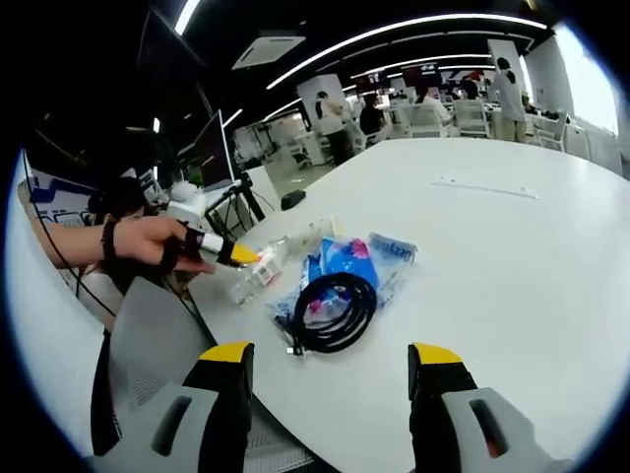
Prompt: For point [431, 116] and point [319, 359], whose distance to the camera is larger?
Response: point [431, 116]

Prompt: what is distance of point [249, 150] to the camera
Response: 423.6 centimetres

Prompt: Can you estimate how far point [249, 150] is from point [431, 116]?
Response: 390.1 centimetres

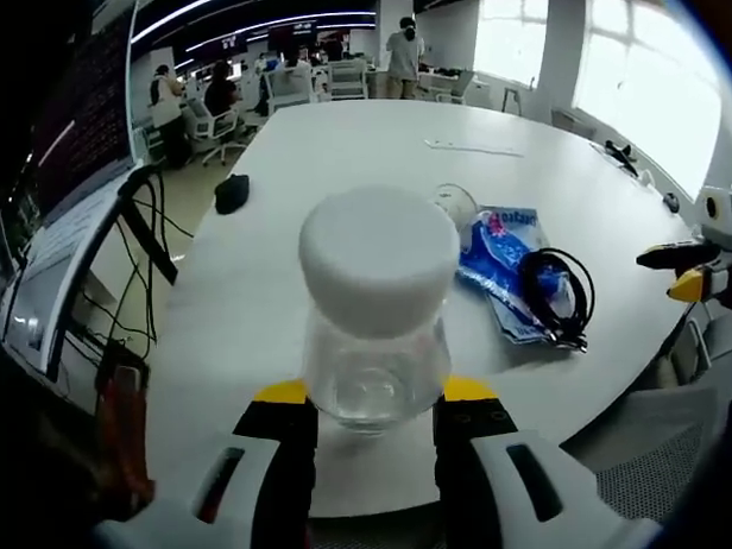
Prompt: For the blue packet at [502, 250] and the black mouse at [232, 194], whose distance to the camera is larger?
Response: the black mouse

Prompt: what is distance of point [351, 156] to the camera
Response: 46.1 centimetres

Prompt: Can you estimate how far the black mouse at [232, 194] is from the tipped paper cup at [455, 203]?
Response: 32.7 centimetres

